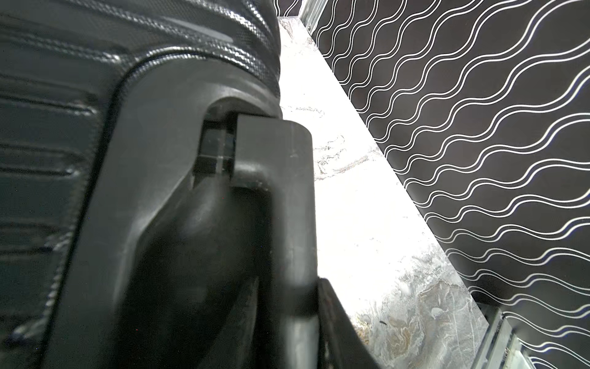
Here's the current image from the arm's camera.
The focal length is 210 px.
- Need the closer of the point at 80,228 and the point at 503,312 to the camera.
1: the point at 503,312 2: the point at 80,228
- 2
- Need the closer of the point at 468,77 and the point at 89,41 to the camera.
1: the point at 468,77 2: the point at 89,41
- 2
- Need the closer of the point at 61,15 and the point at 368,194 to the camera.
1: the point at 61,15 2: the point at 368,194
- 1
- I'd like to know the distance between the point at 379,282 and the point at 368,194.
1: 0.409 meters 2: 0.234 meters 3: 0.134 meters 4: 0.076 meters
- 3
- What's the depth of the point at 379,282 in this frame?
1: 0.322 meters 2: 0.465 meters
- 1
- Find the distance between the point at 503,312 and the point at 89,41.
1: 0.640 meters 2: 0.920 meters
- 1
